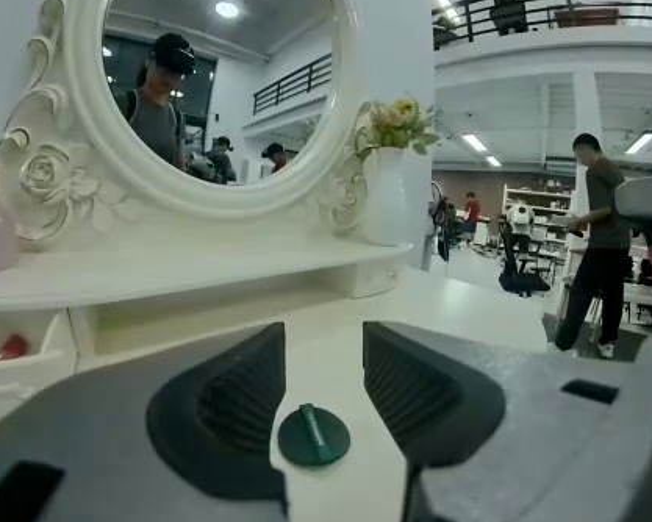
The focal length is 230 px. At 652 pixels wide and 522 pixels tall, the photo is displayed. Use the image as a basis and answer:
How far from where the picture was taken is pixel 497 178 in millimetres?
4500

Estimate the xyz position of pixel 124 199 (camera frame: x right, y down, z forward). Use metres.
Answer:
(-0.259, -0.067, 0.239)

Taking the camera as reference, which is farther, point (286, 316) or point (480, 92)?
point (480, 92)

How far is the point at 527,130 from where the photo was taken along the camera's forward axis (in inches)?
125.35

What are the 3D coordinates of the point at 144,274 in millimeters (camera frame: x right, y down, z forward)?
(-186, 21, 212)

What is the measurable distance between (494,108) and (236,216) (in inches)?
166.41

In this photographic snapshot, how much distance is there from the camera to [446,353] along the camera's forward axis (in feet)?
0.22

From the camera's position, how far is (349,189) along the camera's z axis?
48.5 centimetres

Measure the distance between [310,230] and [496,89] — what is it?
3330 mm

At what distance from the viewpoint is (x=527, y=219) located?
3.23 metres

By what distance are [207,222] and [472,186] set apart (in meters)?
6.05

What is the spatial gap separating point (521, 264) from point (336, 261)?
3408 mm

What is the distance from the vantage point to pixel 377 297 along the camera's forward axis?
44.9 centimetres

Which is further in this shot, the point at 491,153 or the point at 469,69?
the point at 491,153

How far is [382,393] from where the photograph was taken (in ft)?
0.31

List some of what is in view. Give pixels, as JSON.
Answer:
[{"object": "round green makeup lid", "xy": [311, 436]}]

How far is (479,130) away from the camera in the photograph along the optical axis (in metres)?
3.59

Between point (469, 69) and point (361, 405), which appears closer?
point (361, 405)
